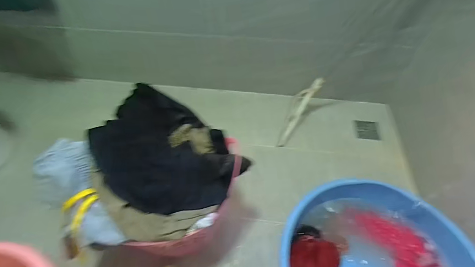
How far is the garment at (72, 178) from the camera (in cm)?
50.7
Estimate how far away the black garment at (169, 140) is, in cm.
60.4
